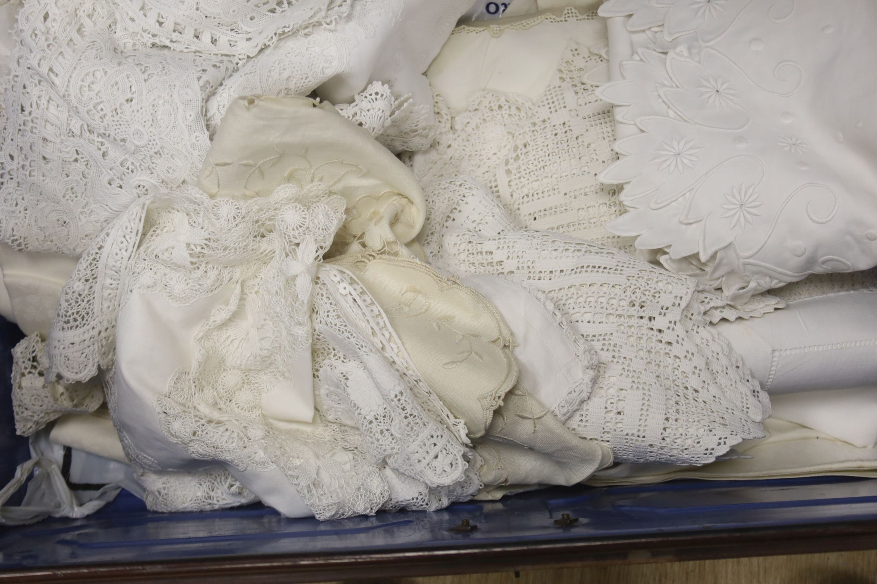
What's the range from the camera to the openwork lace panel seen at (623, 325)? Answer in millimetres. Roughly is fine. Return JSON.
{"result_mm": 698}

